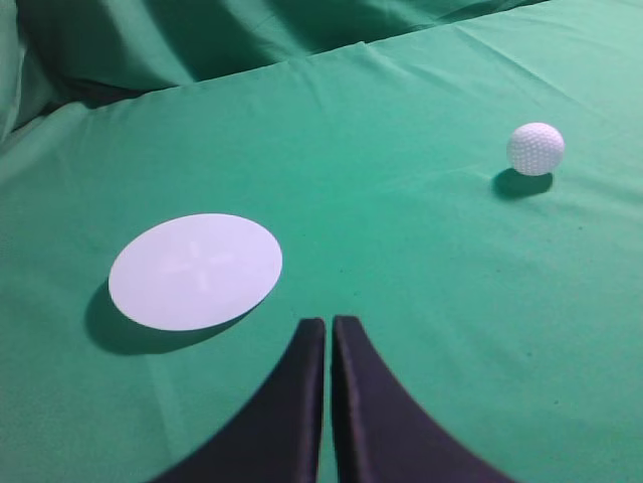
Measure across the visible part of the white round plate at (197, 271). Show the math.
Actual size ≈ 11.7 cm
Edges: (110, 293), (280, 250)
Apparent size = sqrt((280 - 110)^2 + (293 - 250)^2) = 175 px
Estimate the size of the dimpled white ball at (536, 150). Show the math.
Actual size ≈ 3.8 cm
Edges: (536, 123), (536, 175)
Apparent size = 175 - 123 = 52 px
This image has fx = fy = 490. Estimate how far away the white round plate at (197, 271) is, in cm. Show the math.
Distance from the camera = focal length * actual size / apparent size = 490 * 11.7 / 175 = 32.8 cm
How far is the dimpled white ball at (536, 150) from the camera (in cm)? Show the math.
Distance from the camera = focal length * actual size / apparent size = 490 * 3.8 / 52 = 35.8 cm
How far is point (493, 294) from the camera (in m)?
0.297
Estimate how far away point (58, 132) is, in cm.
58.6
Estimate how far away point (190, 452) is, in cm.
24.6
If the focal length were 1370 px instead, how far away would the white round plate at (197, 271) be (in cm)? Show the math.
Distance from the camera = focal length * actual size / apparent size = 1370 * 11.7 / 175 = 91.6 cm
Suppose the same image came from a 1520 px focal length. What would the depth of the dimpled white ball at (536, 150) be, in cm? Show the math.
Distance from the camera = focal length * actual size / apparent size = 1520 * 3.8 / 52 = 111.1 cm
